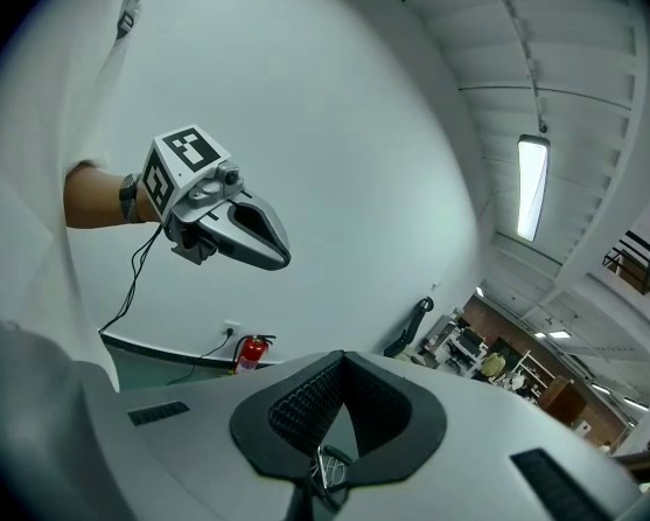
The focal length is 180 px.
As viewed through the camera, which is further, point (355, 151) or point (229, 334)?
point (229, 334)

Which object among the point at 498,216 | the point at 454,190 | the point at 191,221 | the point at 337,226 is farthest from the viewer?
the point at 498,216

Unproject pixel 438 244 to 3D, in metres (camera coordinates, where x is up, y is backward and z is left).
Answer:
(0.147, -1.389, -1.010)

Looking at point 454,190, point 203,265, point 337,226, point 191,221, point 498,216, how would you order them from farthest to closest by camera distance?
point 498,216 → point 454,190 → point 337,226 → point 203,265 → point 191,221

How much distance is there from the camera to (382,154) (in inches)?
32.48

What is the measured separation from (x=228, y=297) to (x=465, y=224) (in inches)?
81.47

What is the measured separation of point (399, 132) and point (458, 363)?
627.8cm

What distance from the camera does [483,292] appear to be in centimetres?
449.1

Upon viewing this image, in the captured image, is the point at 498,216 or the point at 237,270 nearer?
the point at 237,270

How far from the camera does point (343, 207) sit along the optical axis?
896 mm

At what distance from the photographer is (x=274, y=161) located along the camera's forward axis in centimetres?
68.0

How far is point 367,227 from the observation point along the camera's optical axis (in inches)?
39.80

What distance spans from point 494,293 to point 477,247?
13.979 feet

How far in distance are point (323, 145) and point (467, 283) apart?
2801mm

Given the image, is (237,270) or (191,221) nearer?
(191,221)

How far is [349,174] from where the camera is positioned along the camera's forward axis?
0.821 m

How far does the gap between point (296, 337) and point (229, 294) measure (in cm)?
59.4

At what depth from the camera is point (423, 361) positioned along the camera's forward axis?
5.225ft

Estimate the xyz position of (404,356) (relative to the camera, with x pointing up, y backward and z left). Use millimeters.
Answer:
(-993, -1554, -797)

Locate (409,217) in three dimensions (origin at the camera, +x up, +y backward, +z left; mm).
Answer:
(295, -1103, -568)

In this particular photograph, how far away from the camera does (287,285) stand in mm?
989

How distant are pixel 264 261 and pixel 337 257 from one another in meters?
0.852

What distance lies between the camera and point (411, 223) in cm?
113.6
